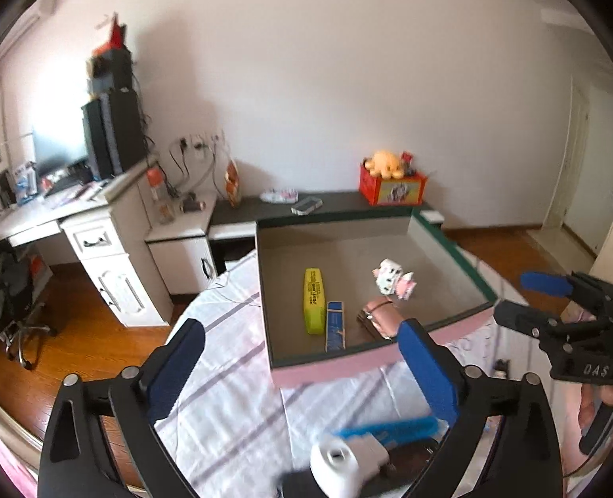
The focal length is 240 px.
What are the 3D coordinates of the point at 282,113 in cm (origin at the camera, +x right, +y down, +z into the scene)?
(-11.2, -66.2, 106.5)

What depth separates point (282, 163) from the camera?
1217mm

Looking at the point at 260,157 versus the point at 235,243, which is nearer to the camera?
the point at 235,243

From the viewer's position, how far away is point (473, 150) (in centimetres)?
133.6

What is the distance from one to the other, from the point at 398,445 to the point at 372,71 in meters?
1.401

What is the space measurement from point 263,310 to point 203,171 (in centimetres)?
112.1

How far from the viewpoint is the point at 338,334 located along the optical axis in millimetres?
250

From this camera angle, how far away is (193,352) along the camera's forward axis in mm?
92

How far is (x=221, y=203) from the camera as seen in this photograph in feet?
3.979

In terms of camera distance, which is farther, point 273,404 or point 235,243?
point 235,243

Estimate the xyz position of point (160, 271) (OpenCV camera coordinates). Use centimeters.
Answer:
(-69.8, 10.7, 101.8)

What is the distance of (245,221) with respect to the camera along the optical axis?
1.074m

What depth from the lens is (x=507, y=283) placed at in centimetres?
32.3

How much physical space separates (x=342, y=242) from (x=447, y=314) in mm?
207

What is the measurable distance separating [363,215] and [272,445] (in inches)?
13.72

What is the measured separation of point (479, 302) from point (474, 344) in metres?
0.057

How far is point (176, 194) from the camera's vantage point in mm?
1148

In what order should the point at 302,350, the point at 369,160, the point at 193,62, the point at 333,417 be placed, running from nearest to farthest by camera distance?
the point at 333,417
the point at 302,350
the point at 193,62
the point at 369,160

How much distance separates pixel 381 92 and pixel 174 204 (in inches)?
48.81

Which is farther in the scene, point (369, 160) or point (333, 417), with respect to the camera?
point (369, 160)

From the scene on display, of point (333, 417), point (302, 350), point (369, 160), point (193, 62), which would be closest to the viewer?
point (333, 417)

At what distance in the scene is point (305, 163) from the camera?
123.9cm

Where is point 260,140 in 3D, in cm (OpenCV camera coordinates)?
(-22.6, -54.1, 112.3)
